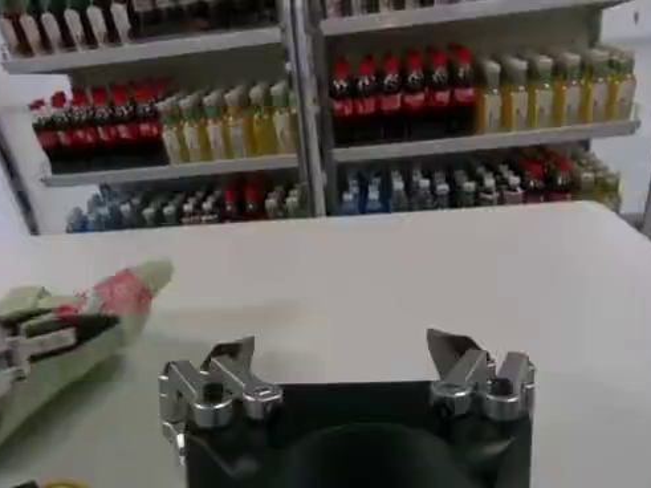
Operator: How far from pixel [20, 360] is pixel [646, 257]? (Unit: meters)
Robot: roughly 0.572m
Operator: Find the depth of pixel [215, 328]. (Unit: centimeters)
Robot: roughly 44.7cm
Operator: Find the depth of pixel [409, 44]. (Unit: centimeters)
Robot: roughly 148.0cm
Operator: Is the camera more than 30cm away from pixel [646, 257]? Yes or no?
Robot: yes
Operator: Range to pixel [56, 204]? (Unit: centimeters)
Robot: roughly 220.5cm
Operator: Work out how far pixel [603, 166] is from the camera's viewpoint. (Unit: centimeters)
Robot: roughly 135.3cm
